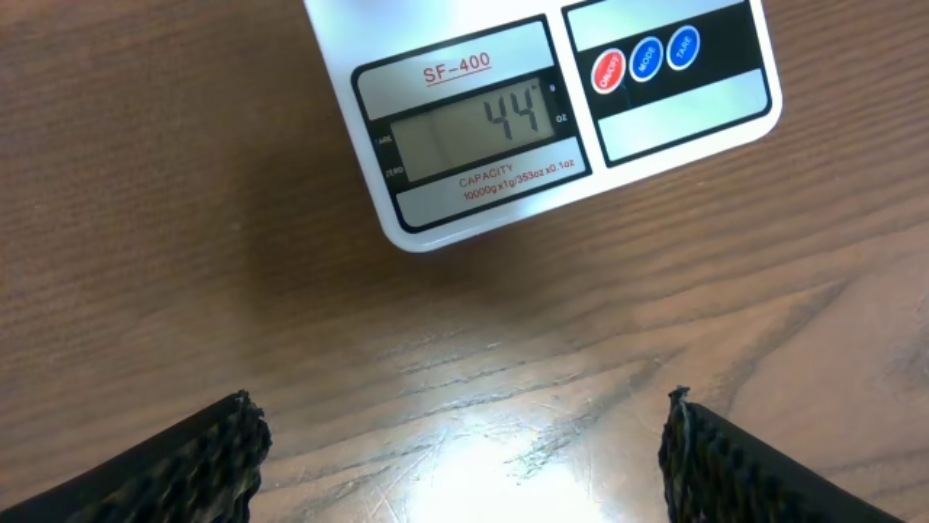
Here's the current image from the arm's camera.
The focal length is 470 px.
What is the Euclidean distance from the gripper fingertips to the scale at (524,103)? 0.106 m.
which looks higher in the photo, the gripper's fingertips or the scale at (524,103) The scale at (524,103).
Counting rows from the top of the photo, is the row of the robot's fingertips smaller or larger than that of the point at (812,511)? Smaller.
